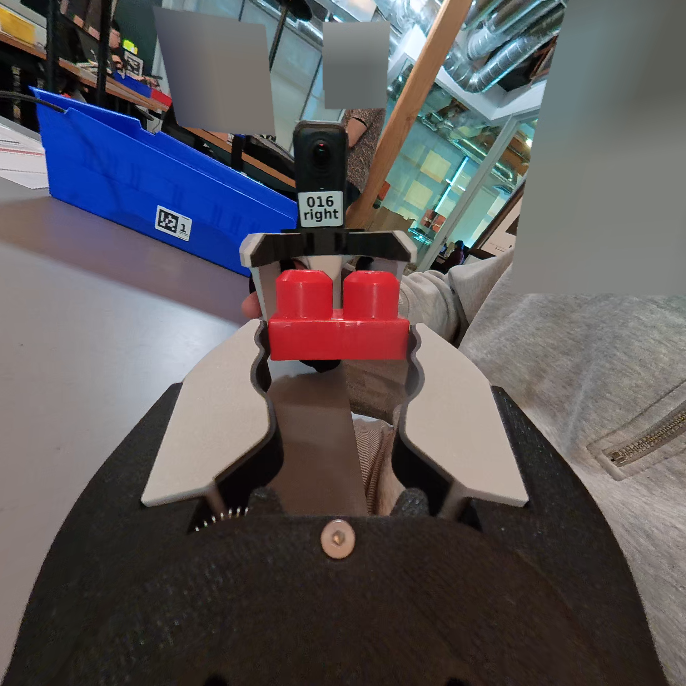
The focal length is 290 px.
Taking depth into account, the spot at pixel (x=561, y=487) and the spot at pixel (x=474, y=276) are 343 millimetres apart.
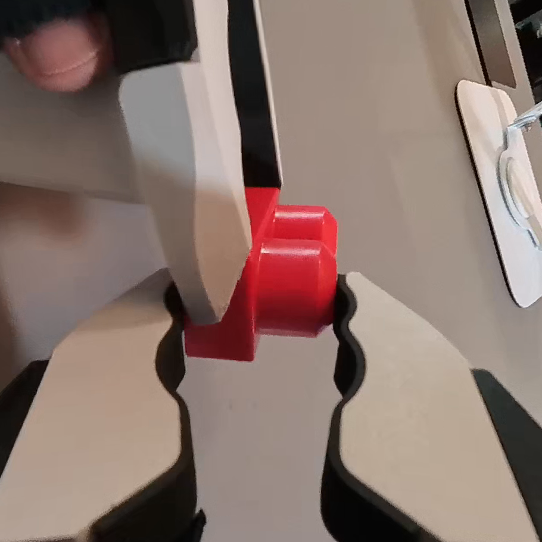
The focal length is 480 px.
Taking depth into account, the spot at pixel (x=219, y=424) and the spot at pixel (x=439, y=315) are 213 millimetres apart.
